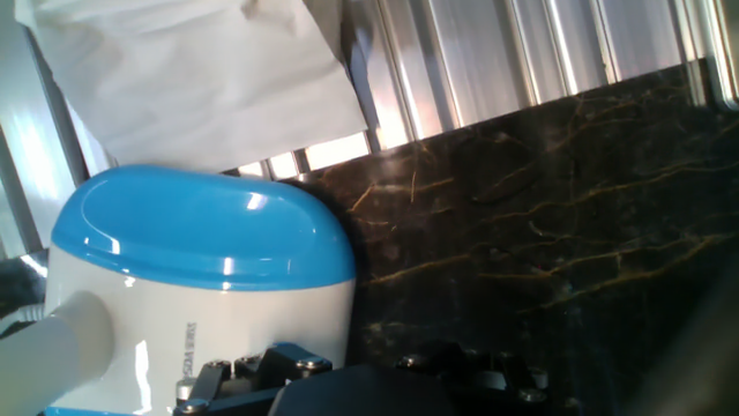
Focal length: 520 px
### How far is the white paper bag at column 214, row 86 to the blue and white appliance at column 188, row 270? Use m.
Approx. 0.089 meters.

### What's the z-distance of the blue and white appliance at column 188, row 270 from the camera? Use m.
Approx. 0.251 meters.

